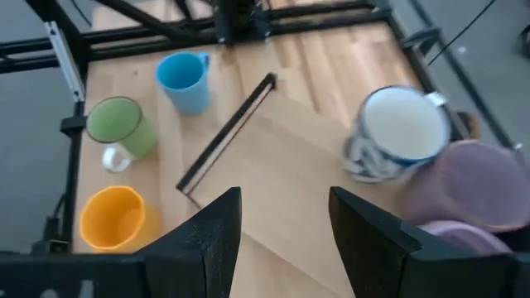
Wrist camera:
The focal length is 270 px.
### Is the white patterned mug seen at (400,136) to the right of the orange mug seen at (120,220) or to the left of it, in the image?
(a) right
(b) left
a

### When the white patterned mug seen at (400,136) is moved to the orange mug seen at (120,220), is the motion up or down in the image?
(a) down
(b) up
a

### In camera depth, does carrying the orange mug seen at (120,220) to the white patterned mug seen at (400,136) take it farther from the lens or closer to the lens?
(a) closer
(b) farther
a

